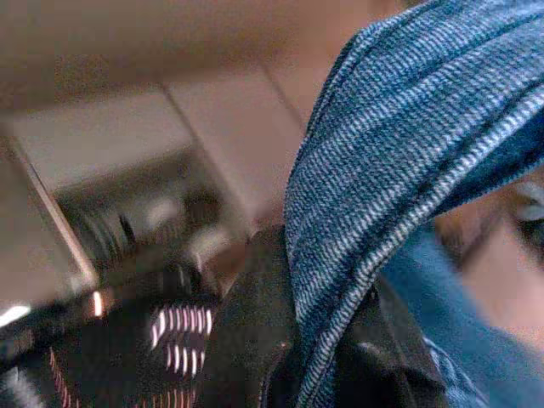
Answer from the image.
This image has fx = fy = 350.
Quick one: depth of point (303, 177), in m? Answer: 0.072
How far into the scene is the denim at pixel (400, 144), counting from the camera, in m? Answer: 0.059
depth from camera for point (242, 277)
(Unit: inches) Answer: 2.7
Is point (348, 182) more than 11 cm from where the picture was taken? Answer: no
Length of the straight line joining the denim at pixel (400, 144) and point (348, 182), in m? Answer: 0.011
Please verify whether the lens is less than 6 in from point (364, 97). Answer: yes
